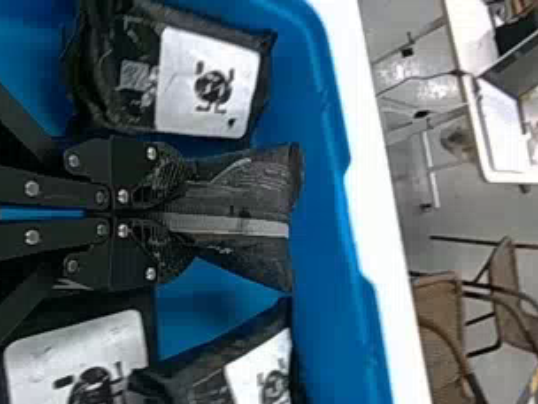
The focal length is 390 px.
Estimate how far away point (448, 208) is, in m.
2.48
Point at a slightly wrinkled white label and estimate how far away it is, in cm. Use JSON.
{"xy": [207, 66], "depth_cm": 22.3}
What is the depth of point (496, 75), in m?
1.01
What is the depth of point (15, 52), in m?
0.20
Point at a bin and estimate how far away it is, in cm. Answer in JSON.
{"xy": [356, 325], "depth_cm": 26.3}
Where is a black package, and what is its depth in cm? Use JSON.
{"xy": [169, 71], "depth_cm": 20.9}
